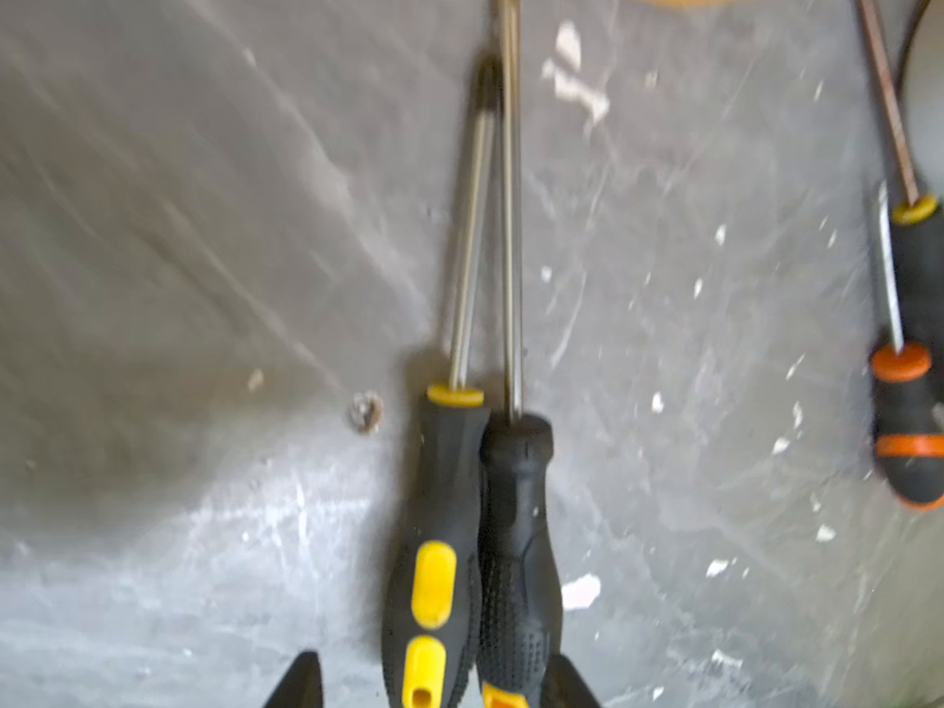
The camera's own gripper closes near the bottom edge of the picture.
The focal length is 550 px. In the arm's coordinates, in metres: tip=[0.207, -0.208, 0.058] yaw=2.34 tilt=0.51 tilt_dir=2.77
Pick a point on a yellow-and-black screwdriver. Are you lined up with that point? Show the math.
Yellow-and-black screwdriver: at (427, 559)
Going straight down, the gripper lands at: (328, 530)
Offset right in the image ≈ 0.020 m
Offset up in the image ≈ -0.004 m
Image right, in the arm's axes = (cos(yaw), sin(yaw)) = (cos(2.34), sin(2.34)) = (-0.696, 0.718)
Image up, in the arm's axes = (-sin(yaw), cos(yaw)) = (-0.718, -0.696)
Move = offset right × image right + offset up × image up = 0.020 × (-0.696, 0.718) + (-0.004) × (-0.718, -0.696) = (-0.011, 0.017) m
Goal = tip + move = (0.207, -0.208) + (-0.011, 0.017) = (0.196, -0.191) m
Distance to move = √((-0.011)² + 0.017²) = 0.02025 m
Lined up (within 0.02 m)? 0.02025 ≥ 0.02, so no
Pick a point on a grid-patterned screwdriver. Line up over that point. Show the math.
Grid-patterned screwdriver: at (943, 305)
Going straight down, the gripper lands at: (328, 530)
Offset right in the image ≈ 0.255 m
Offset up in the image ≈ 0.039 m
Image right, in the arm's axes = (cos(yaw), sin(yaw)) = (cos(2.34), sin(2.34)) = (-0.696, 0.718)
Image up, in the arm's axes = (-sin(yaw), cos(yaw)) = (-0.718, -0.696)
Move = offset right × image right + offset up × image up = 0.255 × (-0.696, 0.718) + 0.039 × (-0.718, -0.696) = (-0.205, 0.156) m
Goal = tip + move = (0.207, -0.208) + (-0.205, 0.156) = (0.002, -0.052) m
Distance to move = √((-0.205)² + 0.156²) = 0.258 m
Lined up before the move (within 0.02 m)? 0.258 ≥ 0.02, so no
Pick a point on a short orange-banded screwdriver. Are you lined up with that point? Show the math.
Short orange-banded screwdriver: at (911, 432)
Going straight down, the gripper lands at: (328, 530)
Offset right in the image ≈ 0.265 m
Offset up in the image ≈ -0.016 m, ignoring height (the point only appears above the landing spot because of the viewpoint)
Image right, in the arm's axes = (cos(yaw), sin(yaw)) = (cos(2.34), sin(2.34)) = (-0.696, 0.718)
Image up, in the arm's axes = (-sin(yaw), cos(yaw)) = (-0.718, -0.696)
Move = offset right × image right + offset up × image up = 0.265 × (-0.696, 0.718) + (-0.016) × (-0.718, -0.696) = (-0.173, 0.201) m
Goal = tip + move = (0.207, -0.208) + (-0.173, 0.201) = (0.034, -0.007) m
Distance to move = √((-0.173)² + 0.201²) = 0.265 m
Lined up (within 0.02 m)? 0.265 ≥ 0.02, so no
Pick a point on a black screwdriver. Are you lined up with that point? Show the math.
Black screwdriver: at (517, 559)
Going straight down, the gripper lands at: (328, 530)
Offset right in the image ≈ 0.046 m
Offset up in the image ≈ -0.010 m
Image right, in the arm's axes = (cos(yaw), sin(yaw)) = (cos(2.34), sin(2.34)) = (-0.696, 0.718)
Image up, in the arm's axes = (-sin(yaw), cos(yaw)) = (-0.718, -0.696)
Move = offset right × image right + offset up × image up = 0.046 × (-0.696, 0.718) + (-0.010) × (-0.718, -0.696) = (-0.025, 0.040) m
Goal = tip + move = (0.207, -0.208) + (-0.025, 0.040) = (0.182, -0.168) m
Distance to move = √((-0.025)² + 0.040²) = 0.047 m
Lined up (within 0.02 m)? 0.047 ≥ 0.02, so no
